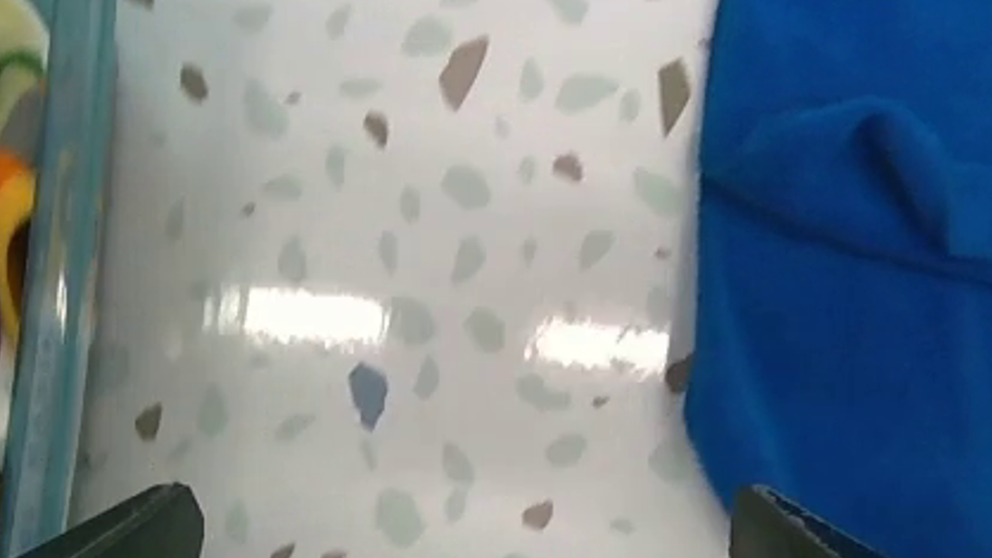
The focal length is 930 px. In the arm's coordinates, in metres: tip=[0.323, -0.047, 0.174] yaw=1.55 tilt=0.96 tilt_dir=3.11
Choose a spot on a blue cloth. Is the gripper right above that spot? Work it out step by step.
Blue cloth: pixel (978, 295)
Spot straight below the gripper: (473, 481)
Offset right in the picture ≈ 0.173 m
Offset up in the picture ≈ 0.065 m
Picture right, in the arm's axes = (cos(yaw), sin(yaw)) = (cos(1.55), sin(1.55)) = (0.021, 1.000)
Picture up, in the arm's axes = (-sin(yaw), cos(yaw)) = (-1.000, 0.021)
Move = offset right · picture right + offset up · picture up = 0.173 · (0.021, 1.000) + 0.065 · (-1.000, 0.021) = (-0.061, 0.174) m
Target = tip + move = (0.323, -0.047) + (-0.061, 0.174) = (0.262, 0.127) m
Length of the move = √((-0.061)² + 0.174²) = 0.184 m
Lined up (within 0.02 m)? 0.184 ≥ 0.02, so no
